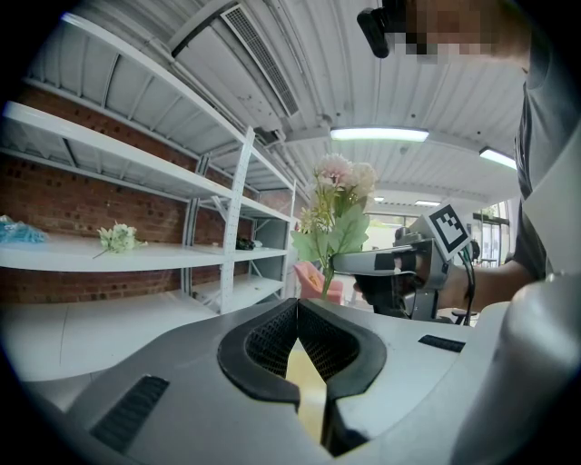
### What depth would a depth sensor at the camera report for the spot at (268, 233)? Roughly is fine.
Roughly 1.9 m

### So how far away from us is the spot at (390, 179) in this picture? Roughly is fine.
Roughly 2.9 m

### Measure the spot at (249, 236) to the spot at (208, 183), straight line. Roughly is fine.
Roughly 1.4 m

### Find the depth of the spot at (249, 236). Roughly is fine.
Roughly 2.0 m

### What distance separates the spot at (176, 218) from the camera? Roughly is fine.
Roughly 1.0 m

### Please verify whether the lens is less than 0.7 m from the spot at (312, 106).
No

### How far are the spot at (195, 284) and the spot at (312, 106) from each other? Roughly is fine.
Roughly 2.5 m

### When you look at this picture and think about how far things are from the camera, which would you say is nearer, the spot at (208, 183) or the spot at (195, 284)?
The spot at (208, 183)

